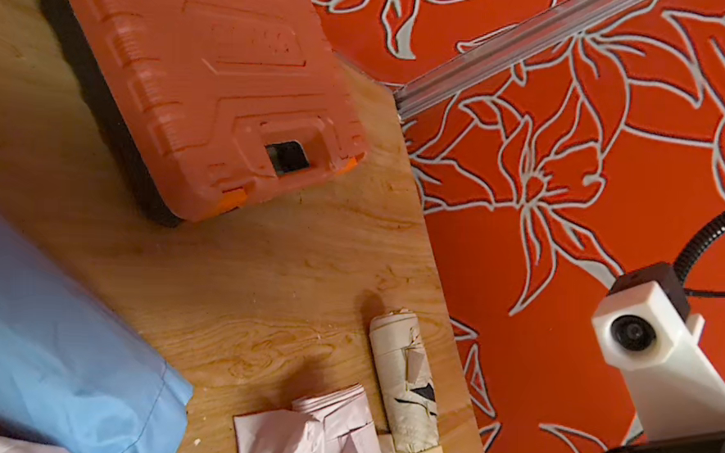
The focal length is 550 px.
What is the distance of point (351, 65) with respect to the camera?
834 millimetres

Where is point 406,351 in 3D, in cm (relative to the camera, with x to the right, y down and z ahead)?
(4.8, 12.2, 55.7)

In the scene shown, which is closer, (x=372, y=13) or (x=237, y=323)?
(x=237, y=323)

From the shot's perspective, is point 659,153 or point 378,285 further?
point 659,153

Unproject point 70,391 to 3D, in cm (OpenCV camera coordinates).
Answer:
(-13.5, 7.5, 27.4)

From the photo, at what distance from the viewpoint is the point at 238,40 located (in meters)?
0.466

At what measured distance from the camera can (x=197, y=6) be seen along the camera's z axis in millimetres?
438

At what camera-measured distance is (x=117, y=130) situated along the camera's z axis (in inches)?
16.08

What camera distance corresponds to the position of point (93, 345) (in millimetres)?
289

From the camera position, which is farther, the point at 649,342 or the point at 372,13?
the point at 372,13

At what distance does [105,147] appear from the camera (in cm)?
39.7

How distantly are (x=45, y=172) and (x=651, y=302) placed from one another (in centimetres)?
33.9

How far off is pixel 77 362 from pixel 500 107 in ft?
2.349

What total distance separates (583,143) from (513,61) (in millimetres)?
165

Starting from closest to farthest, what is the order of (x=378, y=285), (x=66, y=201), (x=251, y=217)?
1. (x=66, y=201)
2. (x=251, y=217)
3. (x=378, y=285)

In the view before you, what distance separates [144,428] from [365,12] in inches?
22.33

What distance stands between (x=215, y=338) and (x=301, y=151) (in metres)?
0.193

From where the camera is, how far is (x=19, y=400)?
0.263m

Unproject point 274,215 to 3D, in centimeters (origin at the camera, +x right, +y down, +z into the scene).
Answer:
(-7.6, -0.6, 52.1)

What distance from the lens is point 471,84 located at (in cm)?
88.9

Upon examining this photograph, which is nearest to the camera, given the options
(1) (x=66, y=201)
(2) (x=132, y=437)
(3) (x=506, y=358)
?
(2) (x=132, y=437)

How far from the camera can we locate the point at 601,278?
2.447 ft

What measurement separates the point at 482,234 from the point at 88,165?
0.594m
